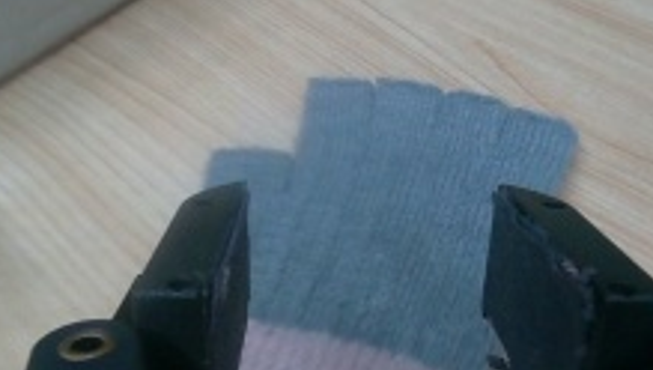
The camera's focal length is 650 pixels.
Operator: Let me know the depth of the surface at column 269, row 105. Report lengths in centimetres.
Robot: 24.4
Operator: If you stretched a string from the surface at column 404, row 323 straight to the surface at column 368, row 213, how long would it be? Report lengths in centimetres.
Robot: 3.9
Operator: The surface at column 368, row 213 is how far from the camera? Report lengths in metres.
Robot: 0.199
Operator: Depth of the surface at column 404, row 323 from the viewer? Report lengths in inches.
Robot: 6.9
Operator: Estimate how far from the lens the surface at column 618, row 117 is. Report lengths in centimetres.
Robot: 22.9
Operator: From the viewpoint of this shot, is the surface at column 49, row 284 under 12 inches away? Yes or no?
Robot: yes
